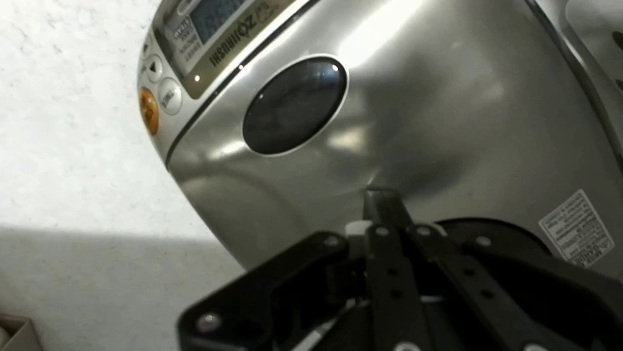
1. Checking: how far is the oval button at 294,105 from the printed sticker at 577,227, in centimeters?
Around 15.2 centimeters
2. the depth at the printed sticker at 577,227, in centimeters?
Around 18.0 centimeters
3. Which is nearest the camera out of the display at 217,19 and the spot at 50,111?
The display at 217,19
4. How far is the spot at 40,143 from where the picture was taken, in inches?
Around 16.6 inches
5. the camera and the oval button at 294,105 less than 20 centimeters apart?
Yes
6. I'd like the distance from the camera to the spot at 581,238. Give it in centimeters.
Around 18.3 centimeters
